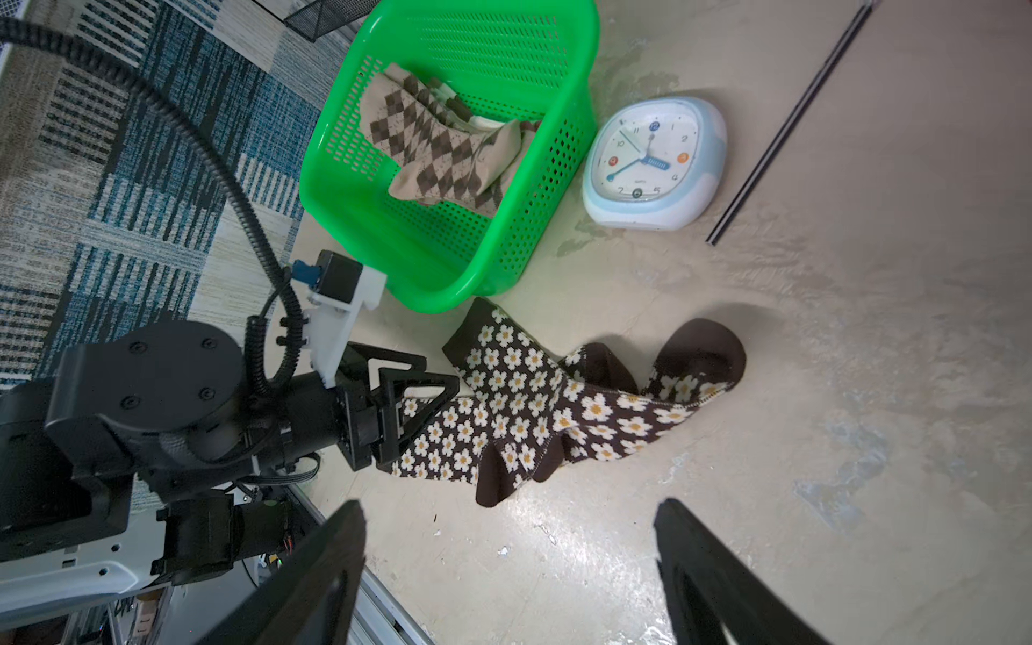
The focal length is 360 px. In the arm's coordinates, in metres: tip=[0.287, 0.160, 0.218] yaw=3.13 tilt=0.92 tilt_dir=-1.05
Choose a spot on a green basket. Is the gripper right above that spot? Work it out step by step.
Green basket: pixel (446, 294)
Going straight down, the gripper lands at: (671, 470)
Offset right in the image ≈ -0.131 m
Offset up in the image ≈ 0.119 m
Image right, in the arm's axes = (cos(yaw), sin(yaw)) = (cos(3.13), sin(3.13)) = (-1.000, 0.012)
Image up, in the arm's axes = (-sin(yaw), cos(yaw)) = (-0.012, -1.000)
Move = offset right · image right + offset up · image up = -0.131 · (-1.000, 0.012) + 0.119 · (-0.012, -1.000) = (0.130, -0.121) m
New position = tip + move = (0.287, 0.160) + (0.130, -0.121) = (0.417, 0.039) m
Length of the move = √(0.130² + (-0.121)²) = 0.178 m
Lined up (within 0.02 m)? 0.178 ≥ 0.02, so no
